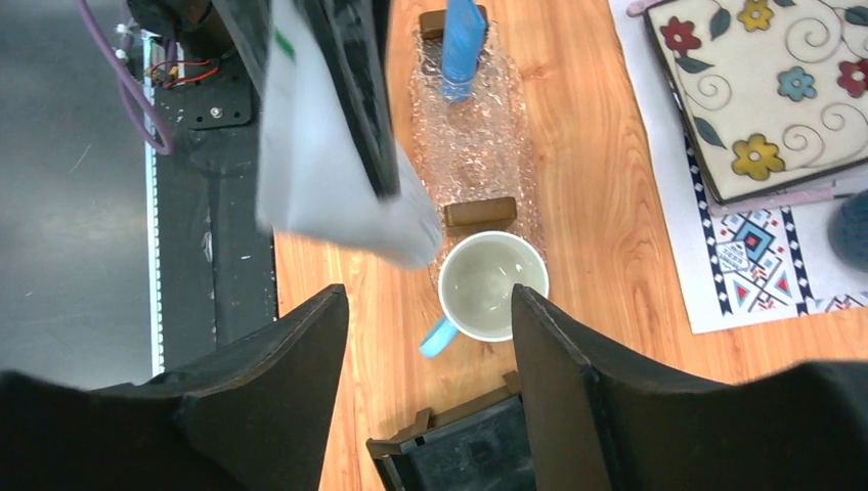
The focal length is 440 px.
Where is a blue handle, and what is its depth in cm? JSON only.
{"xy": [439, 337], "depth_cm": 33.3}
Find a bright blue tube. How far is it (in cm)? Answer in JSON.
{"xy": [463, 42], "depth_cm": 32.9}
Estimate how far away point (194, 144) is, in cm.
45.8
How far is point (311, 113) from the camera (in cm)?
6.7
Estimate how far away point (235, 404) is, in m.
0.065
